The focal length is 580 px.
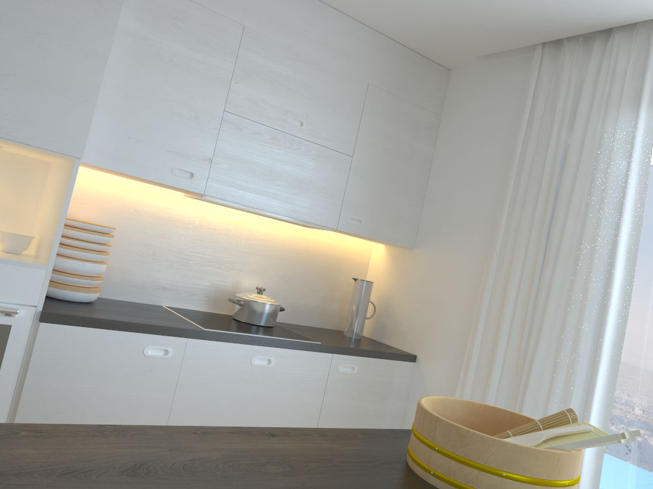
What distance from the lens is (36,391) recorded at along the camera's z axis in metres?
2.22

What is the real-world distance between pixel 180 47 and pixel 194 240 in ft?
3.40

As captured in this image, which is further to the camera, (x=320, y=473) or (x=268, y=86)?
(x=268, y=86)

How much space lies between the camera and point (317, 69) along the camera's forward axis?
3009mm

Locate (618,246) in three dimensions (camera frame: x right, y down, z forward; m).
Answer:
(1.23, 0.01, 2.44)

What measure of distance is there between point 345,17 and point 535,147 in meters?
1.23

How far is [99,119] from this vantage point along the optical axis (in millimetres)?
2423

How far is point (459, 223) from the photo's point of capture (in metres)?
3.27

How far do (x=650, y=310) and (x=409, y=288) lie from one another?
4.44 feet

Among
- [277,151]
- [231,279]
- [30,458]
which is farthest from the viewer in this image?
[231,279]

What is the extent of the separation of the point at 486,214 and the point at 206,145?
153cm

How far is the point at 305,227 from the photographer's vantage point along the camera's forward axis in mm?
3531

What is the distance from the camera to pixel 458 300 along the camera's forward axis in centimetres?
318

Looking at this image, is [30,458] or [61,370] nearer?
[30,458]

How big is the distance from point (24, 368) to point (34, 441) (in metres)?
1.34

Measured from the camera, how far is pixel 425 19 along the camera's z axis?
2938 millimetres

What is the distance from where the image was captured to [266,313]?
3103 millimetres

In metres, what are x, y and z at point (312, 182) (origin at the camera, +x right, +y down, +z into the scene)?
(-0.08, -0.33, 3.06)

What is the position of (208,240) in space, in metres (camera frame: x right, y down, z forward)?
(-0.65, -0.02, 3.18)

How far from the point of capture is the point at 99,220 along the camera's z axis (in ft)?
9.33

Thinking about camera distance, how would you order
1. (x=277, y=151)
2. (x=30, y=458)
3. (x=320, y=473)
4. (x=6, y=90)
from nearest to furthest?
(x=30, y=458) < (x=320, y=473) < (x=6, y=90) < (x=277, y=151)

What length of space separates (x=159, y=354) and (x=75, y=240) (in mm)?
620

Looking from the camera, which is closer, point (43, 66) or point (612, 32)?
point (43, 66)
